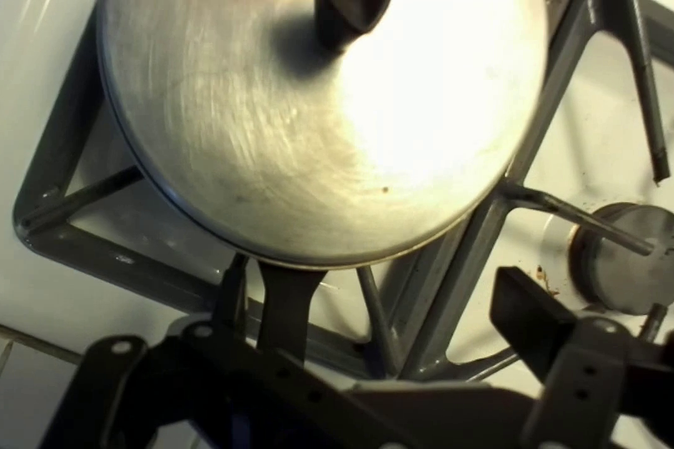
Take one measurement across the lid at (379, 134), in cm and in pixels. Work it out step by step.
Physical size ≈ 13.8 cm
Opposite edges: (125, 134), (523, 134)
Size in the image = 523 - 125 = 398 px
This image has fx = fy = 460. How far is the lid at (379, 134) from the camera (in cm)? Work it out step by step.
Depth = focal length × physical size / size in the image = 460 × 13.8 / 398 = 15.9 cm
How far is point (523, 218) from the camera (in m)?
0.298
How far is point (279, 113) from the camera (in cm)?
15.3
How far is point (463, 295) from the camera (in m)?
0.264
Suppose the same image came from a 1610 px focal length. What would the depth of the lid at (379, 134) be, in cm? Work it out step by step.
Depth = focal length × physical size / size in the image = 1610 × 13.8 / 398 = 55.8 cm
